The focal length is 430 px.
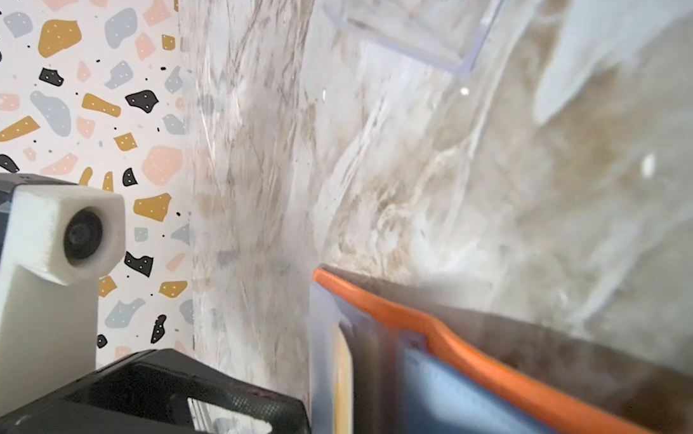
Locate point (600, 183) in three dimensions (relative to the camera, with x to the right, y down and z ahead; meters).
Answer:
(0.038, -0.005, 0.064)

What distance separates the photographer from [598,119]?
0.064m

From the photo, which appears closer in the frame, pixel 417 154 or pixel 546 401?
pixel 546 401

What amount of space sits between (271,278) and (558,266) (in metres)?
0.178

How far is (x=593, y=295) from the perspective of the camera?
0.065 m

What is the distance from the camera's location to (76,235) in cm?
15.8

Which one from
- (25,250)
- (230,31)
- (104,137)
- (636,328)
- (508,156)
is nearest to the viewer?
(636,328)

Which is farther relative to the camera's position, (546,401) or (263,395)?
(263,395)

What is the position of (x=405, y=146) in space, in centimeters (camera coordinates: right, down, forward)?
(1.5, -1.7, 11.1)

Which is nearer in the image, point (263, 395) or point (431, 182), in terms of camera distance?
point (431, 182)

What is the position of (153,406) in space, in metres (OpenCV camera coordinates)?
(-0.081, 0.075, 0.178)

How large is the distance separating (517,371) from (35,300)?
6.47 inches

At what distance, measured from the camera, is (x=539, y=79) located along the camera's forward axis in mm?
73

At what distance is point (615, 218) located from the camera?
0.202 ft

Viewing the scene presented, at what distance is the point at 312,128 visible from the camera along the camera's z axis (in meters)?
0.167

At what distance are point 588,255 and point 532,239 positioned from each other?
0.42 inches

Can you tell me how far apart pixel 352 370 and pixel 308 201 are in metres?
0.073

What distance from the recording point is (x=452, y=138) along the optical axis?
0.094m

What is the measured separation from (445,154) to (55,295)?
15.4 cm

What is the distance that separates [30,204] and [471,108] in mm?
146

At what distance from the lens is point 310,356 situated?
0.574 ft

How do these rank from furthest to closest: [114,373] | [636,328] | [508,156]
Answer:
[114,373]
[508,156]
[636,328]

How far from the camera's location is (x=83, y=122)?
2.062ft
